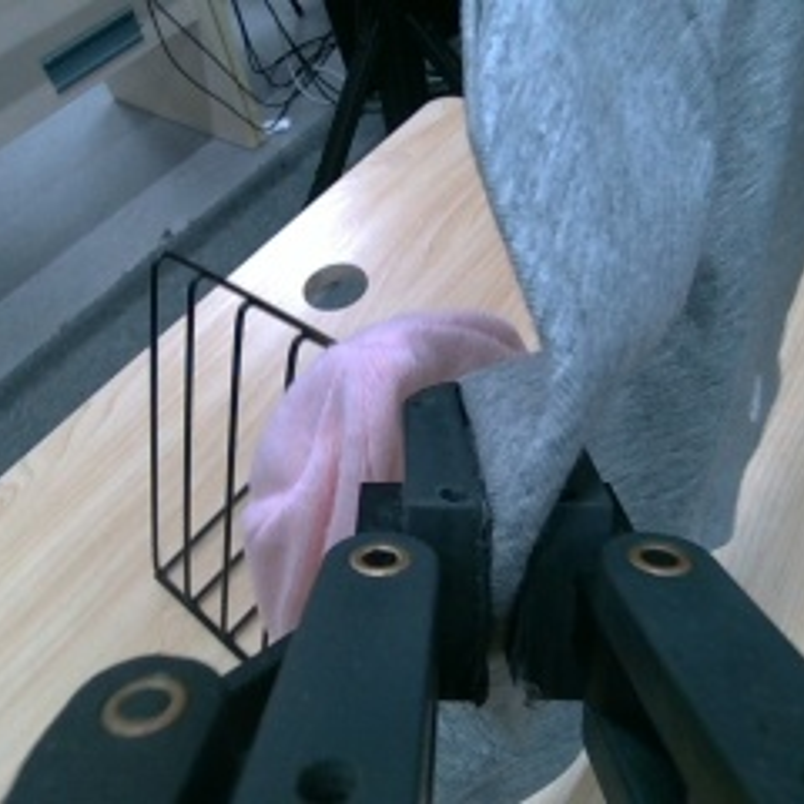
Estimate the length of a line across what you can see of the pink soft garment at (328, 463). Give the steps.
Actual size ≈ 11.8 cm
Opposite edges: (247, 559), (457, 311)
Apparent size = √((457 - 247)² + (559 - 311)²) = 325 px
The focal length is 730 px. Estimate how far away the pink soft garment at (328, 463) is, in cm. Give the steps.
Distance from the camera = focal length · actual size / apparent size = 730 · 11.8 / 325 = 26.5 cm
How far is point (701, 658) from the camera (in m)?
0.06
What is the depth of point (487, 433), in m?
0.09
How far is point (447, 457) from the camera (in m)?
0.09
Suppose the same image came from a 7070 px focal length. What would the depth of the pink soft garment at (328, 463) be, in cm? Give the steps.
Distance from the camera = focal length · actual size / apparent size = 7070 · 11.8 / 325 = 256.7 cm
